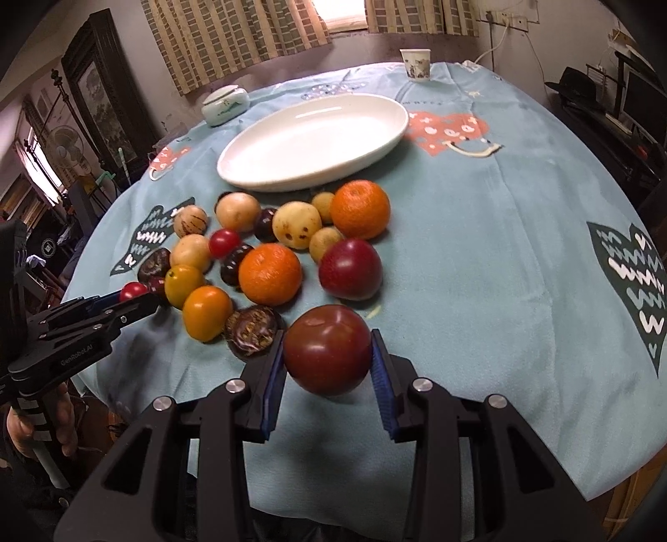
Prompt: At what distance from the camera does the spot at x=319, y=186 appear in mm? Format: JSON
Response: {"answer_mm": 258}

Prompt: Camera-to-spot at x=171, y=353 range in mm? Format: JSON
Response: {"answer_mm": 175}

Prompt: I want the one farther from the camera, the spot at x=367, y=350 or the spot at x=444, y=67. Format: JSON
Response: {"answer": "spot at x=444, y=67"}

Prompt: Estimate how far from the lens the spot at x=394, y=287 is. (in mm) Format: JSON
Response: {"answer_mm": 171}

